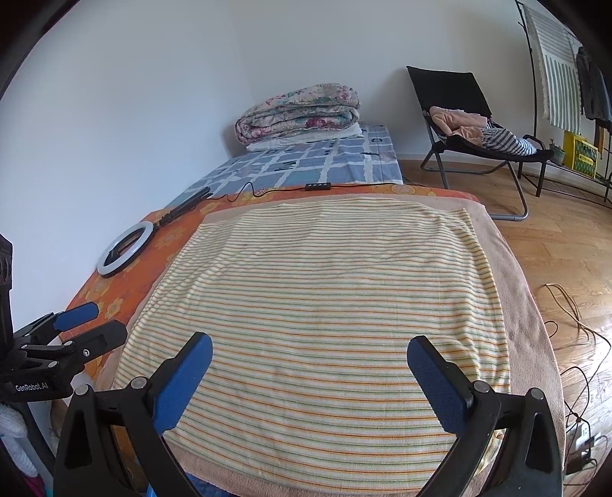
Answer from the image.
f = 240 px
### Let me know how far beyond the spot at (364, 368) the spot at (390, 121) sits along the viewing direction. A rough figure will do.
About 1197 mm

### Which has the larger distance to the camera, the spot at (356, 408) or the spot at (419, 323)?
The spot at (419, 323)

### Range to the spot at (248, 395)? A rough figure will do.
About 223 mm

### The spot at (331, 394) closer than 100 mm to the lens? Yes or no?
No

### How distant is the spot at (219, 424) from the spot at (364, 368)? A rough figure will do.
About 169 mm

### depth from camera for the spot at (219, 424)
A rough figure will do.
About 199 mm

